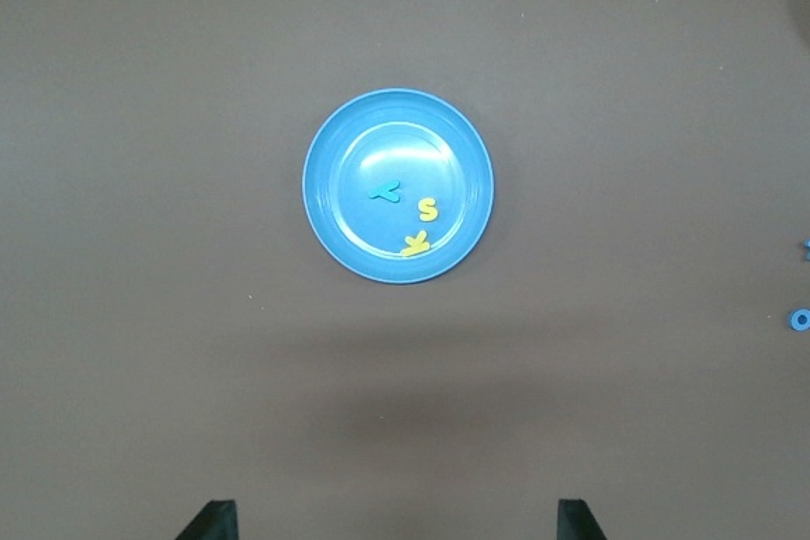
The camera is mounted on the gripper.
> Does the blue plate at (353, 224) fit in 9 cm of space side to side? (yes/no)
No.
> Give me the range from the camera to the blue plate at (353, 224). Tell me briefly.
Along the camera's viewing axis, the blue plate at (353, 224) is 58.6 cm out.
